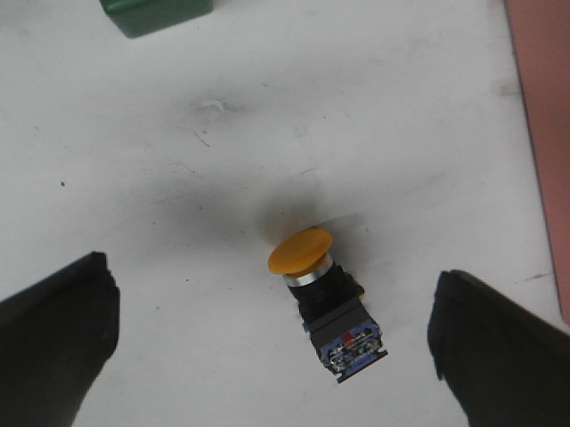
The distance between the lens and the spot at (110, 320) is 4 inches.
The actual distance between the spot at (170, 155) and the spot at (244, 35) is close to 3 inches.
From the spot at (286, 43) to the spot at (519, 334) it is 8 inches.
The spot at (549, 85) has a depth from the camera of 9 inches.
